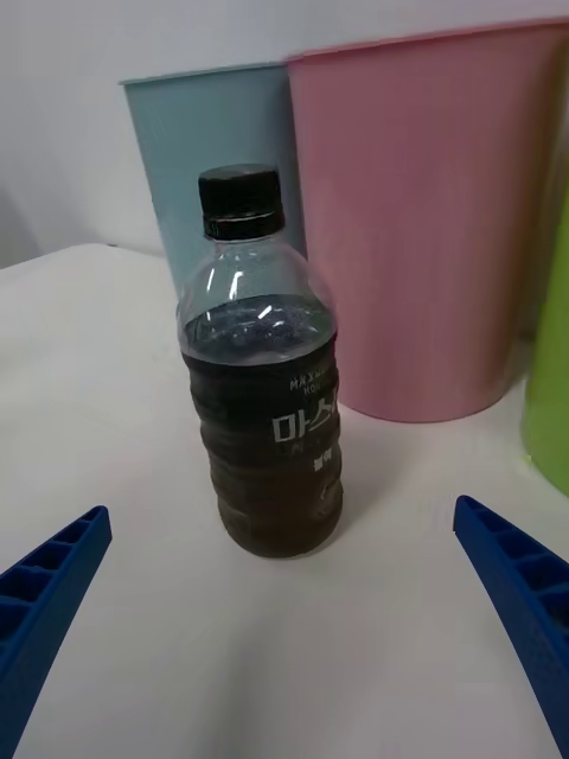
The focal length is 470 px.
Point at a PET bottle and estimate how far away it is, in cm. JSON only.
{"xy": [267, 381], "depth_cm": 17.8}
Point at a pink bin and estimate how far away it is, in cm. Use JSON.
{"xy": [434, 225], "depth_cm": 24.5}
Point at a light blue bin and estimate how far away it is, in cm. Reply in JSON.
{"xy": [200, 153], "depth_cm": 32.5}
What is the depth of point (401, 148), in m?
0.23
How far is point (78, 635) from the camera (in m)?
0.22
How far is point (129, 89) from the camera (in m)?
0.33
